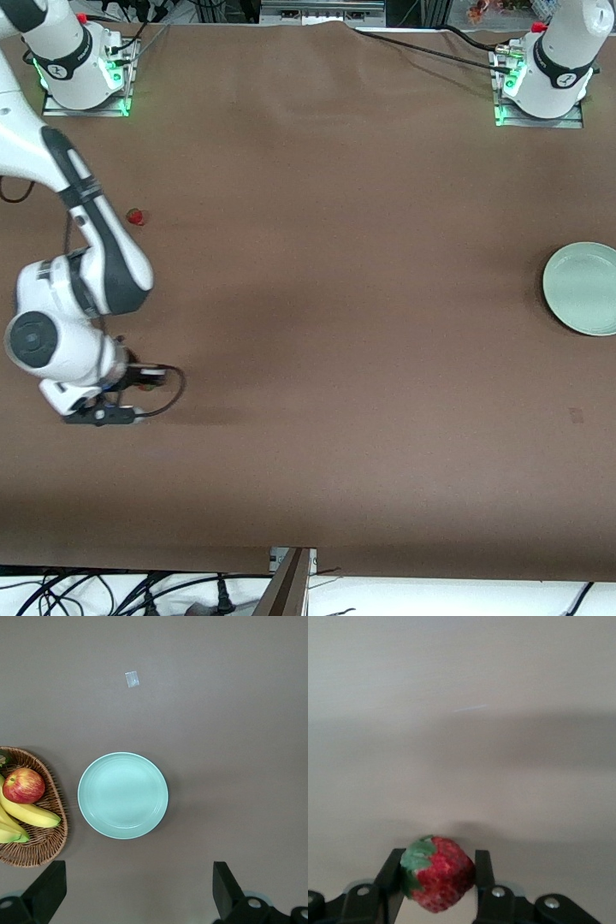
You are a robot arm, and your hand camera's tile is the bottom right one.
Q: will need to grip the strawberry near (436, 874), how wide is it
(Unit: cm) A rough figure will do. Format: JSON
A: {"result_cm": 3}
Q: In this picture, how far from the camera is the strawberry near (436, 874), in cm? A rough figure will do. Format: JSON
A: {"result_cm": 14}
